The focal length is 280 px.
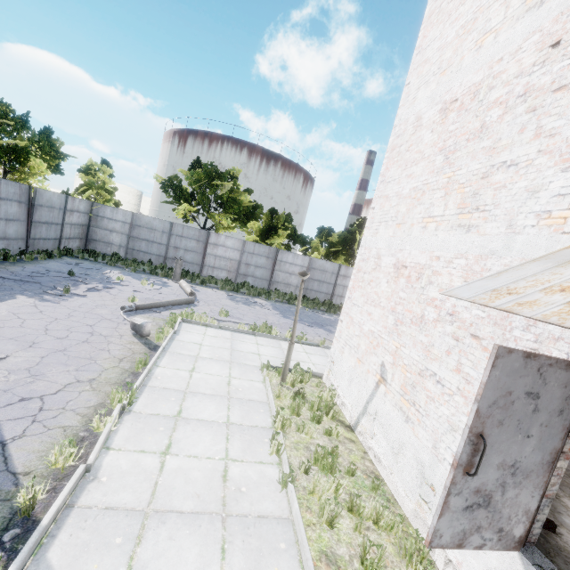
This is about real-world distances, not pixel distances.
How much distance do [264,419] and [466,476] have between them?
435 cm

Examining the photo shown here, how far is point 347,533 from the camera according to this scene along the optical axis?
13.5 ft

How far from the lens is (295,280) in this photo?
2491 cm

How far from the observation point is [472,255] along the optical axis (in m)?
4.57

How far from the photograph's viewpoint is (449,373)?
4500 millimetres

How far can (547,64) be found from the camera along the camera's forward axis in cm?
404

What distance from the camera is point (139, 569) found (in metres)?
3.10

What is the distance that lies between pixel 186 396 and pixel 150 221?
19.2 meters

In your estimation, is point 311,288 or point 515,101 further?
point 311,288

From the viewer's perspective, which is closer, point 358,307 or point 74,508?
point 74,508

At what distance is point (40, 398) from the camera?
17.3 ft

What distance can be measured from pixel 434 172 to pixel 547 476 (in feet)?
17.5

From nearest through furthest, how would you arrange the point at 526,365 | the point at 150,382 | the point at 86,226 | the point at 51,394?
the point at 526,365 → the point at 51,394 → the point at 150,382 → the point at 86,226

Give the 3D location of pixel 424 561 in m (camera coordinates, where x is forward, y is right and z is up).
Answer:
(3.76, 1.84, -3.65)

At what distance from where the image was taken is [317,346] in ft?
41.1

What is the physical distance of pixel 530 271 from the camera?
8.71 ft

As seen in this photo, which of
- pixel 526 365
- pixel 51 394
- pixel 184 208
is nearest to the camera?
pixel 526 365

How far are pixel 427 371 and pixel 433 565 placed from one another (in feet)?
8.30

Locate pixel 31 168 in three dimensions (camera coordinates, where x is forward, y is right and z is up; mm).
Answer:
(18859, -16767, 7691)

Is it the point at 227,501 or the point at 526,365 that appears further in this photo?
the point at 227,501

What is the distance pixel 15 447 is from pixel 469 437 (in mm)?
5951

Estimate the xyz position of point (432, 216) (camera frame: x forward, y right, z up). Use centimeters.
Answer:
(573, 296, 137)

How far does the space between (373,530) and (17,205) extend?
19.7 m
